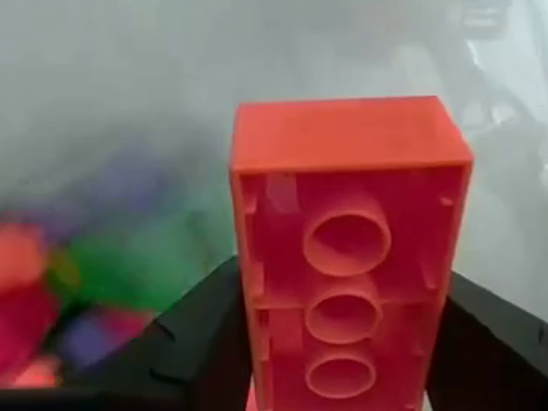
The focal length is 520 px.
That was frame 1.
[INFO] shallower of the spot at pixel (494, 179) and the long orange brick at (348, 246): The long orange brick at (348, 246).
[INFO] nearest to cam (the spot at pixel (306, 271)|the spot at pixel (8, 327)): The spot at pixel (306, 271).
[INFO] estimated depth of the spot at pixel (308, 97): 8.8 inches.
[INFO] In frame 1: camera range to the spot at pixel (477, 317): 3.0 inches.
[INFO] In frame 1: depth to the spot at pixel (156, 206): 8.9 inches.
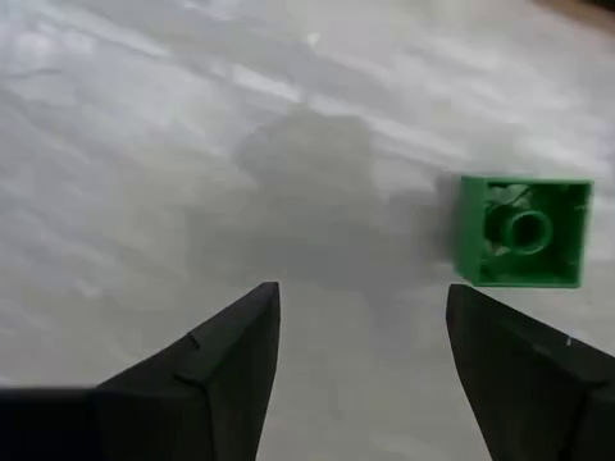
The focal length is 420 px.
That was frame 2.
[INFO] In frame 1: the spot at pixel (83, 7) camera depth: 8.7 inches.
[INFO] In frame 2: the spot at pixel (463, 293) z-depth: 4.0 inches.
